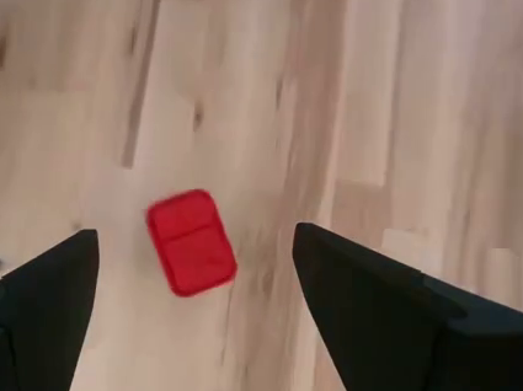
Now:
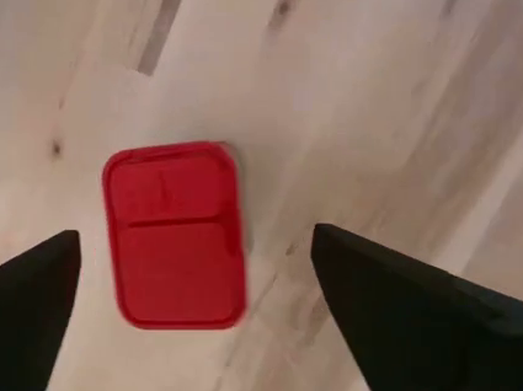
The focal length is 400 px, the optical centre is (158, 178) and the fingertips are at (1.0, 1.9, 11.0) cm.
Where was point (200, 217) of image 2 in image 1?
[202, 225]
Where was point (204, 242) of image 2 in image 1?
[207, 239]
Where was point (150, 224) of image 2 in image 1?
[179, 236]
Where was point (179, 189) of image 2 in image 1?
[189, 214]
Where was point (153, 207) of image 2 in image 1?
[178, 226]
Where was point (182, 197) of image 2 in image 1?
[191, 218]
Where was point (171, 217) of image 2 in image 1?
[188, 229]
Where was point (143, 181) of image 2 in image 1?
[170, 214]
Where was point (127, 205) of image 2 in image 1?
[165, 229]
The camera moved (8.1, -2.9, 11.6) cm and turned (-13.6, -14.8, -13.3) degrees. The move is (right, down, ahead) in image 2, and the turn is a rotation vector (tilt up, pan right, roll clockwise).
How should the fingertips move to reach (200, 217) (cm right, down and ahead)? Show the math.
Same point in image 1: (202, 225)
Lens distortion: small
With the camera's turn undone = (202, 225) rotated by (13.6, 14.8, 13.3) degrees = (310, 152)
Parallax in x = 310 − 200 = 110 px
Pixels from centre = 310 − 158 = 152 px
Depth = (focal length × move right − pixels from centre × move ahead) / parallax = (400 × 8.1 − 152 × 11.6) / 110 = (3240 − 1763.2) / 110 = 1476.8 / 110 = 13.4 cm
Right of the camera = (x − centre x) × depth / focal length = (200 − 158) × 13.4 / 400 = 1.4 cm
Down from the camera = (y − centre y) × depth / focal length = (217 − 178) × 13.4 / 400 = 1.3 cm
Offset = (right, down, depth) − fingertips = (1.4, 1.3, 13.4) − (1.0, 1.9, 11.0) = (0.4, -0.6, 2.4) cm
Between the fingers? no
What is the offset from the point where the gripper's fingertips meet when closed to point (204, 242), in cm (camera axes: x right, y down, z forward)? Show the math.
Same point in image 1: (207, 239)
Lens distortion: small
With the camera's turn undone = (207, 239) rotated by (13.6, 14.8, 13.3) degrees = (311, 167)
Parallax in x = 311 − 204 = 107 px
Pixels from centre = 311 − 158 = 153 px
Depth = (focal length × move right − pixels from centre × move ahead) / parallax = (400 × 8.1 − 153 × 11.6) / 107 = (3240 − 1774.8) / 107 = 1465.2 / 107 = 13.7 cm
Right of the camera = (x − centre x) × depth / focal length = (204 − 158) × 13.7 / 400 = 1.6 cm
Down from the camera = (y − centre y) × depth / focal length = (242 − 178) × 13.7 / 400 = 2.2 cm
Offset = (right, down, depth) − fingertips = (1.6, 2.2, 13.7) − (1.0, 1.9, 11.0) = (0.6, 0.3, 2.7) cm
Between the fingers? no
